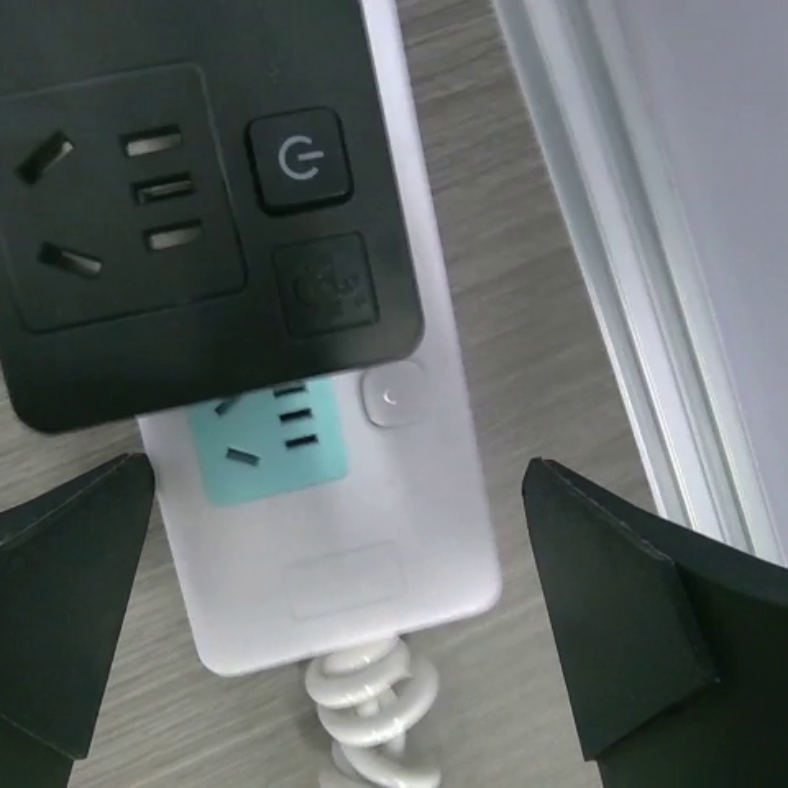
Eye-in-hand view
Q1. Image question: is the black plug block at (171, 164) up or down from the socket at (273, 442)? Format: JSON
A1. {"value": "up"}

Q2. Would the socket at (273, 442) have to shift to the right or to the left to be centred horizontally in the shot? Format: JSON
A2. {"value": "right"}

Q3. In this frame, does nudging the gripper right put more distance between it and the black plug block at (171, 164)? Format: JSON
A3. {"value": true}

